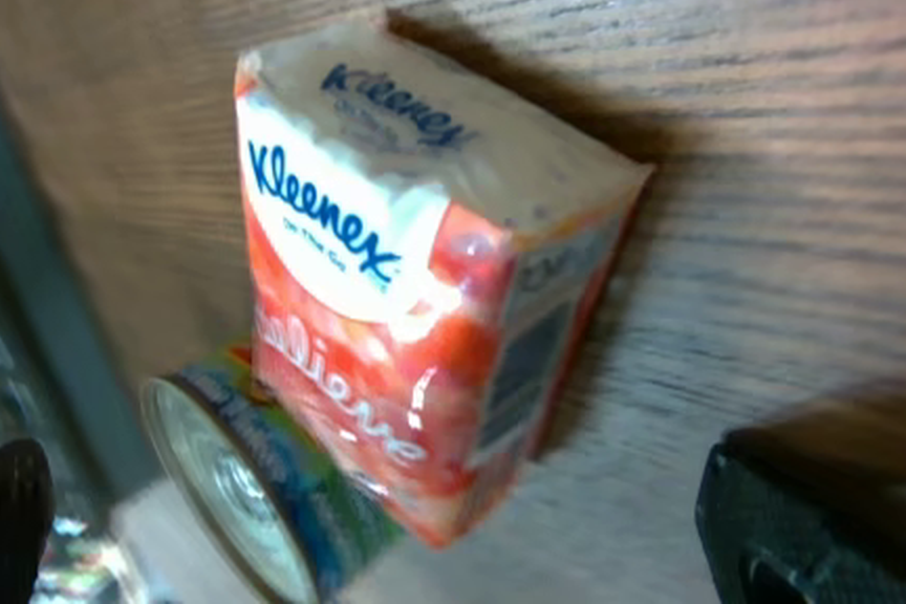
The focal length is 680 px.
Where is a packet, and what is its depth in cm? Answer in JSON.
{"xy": [437, 204], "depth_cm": 7.5}
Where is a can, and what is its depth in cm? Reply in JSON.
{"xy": [296, 527], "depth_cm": 14.7}
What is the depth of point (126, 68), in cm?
19.3
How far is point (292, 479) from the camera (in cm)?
14.8
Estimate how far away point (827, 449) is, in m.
0.083
